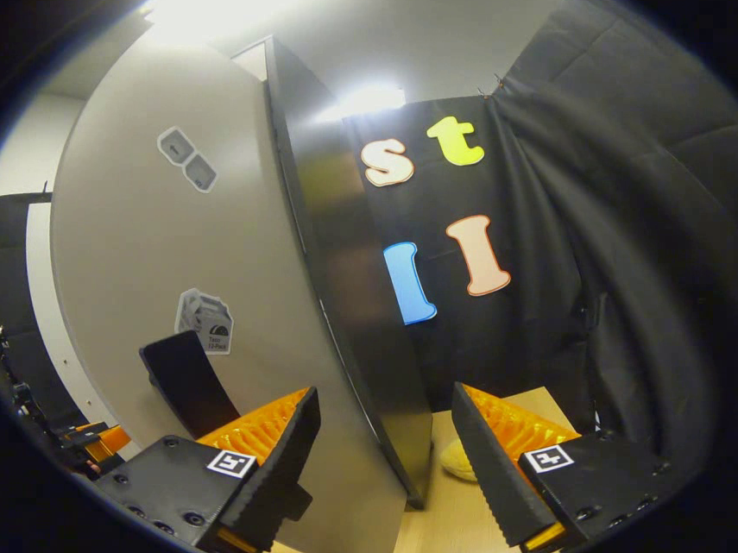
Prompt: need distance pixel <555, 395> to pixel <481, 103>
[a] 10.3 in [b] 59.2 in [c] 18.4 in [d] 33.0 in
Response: [b] 59.2 in

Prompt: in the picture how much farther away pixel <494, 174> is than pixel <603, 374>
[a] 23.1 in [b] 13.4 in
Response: [b] 13.4 in

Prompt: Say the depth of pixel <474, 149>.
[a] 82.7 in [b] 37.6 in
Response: [b] 37.6 in

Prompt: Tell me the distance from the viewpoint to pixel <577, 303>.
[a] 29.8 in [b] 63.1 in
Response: [a] 29.8 in

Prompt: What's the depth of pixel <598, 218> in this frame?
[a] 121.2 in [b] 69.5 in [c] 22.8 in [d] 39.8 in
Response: [c] 22.8 in

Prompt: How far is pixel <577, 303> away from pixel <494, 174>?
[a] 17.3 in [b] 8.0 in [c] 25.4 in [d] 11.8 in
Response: [c] 25.4 in

